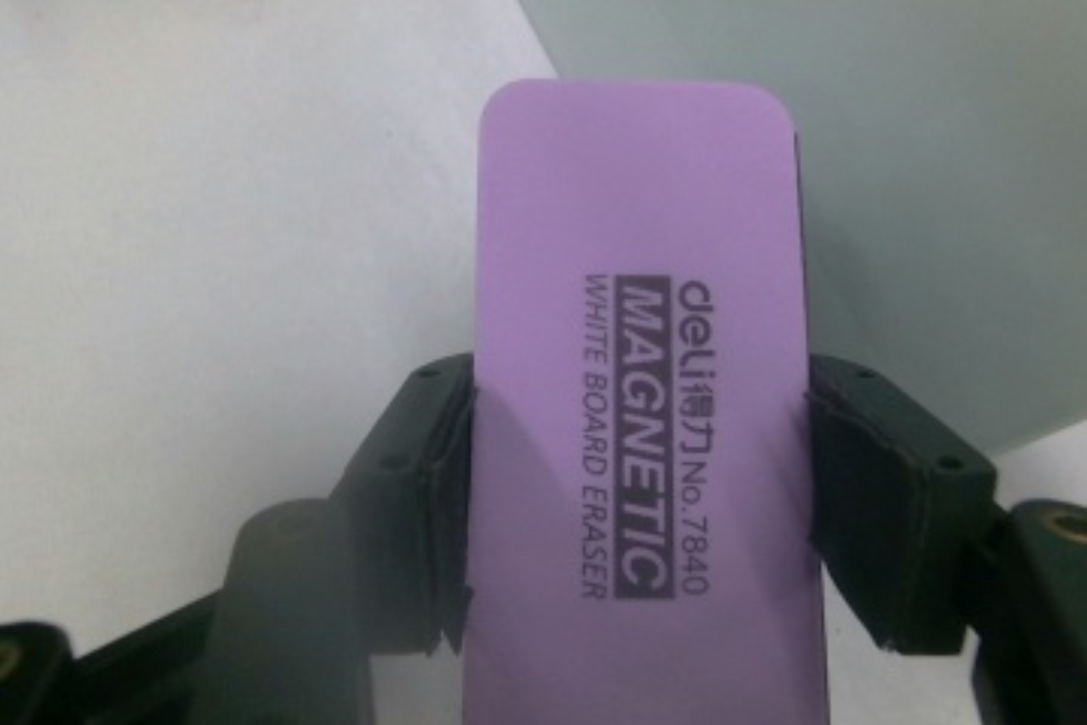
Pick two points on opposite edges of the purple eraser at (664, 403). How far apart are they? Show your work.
Real size ~ 4.2 cm
Edge pixels: (478, 403), (804, 403)
Size in the image = 804 - 478 = 326 px
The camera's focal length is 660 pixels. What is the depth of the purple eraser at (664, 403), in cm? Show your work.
Depth = focal length * real size / size in the image = 660 * 4.2 / 326 = 8.5 cm
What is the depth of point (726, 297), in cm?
8.4
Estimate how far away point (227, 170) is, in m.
0.185
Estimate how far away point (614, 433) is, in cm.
8.3
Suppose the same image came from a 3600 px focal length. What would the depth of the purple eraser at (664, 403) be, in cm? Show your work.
Depth = focal length * real size / size in the image = 3600 * 4.2 / 326 = 46.4 cm
